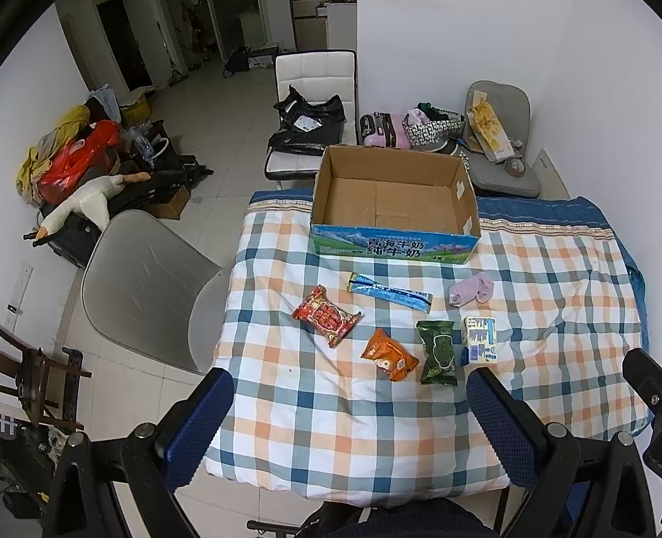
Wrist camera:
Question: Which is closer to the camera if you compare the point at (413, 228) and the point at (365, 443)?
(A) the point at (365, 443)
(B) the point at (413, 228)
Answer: A

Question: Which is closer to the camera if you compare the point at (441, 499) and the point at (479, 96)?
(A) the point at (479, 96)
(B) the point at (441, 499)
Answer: B

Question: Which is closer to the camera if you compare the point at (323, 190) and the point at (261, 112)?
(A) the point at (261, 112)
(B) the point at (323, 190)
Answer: B

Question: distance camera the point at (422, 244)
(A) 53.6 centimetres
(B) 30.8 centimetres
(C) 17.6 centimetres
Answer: A

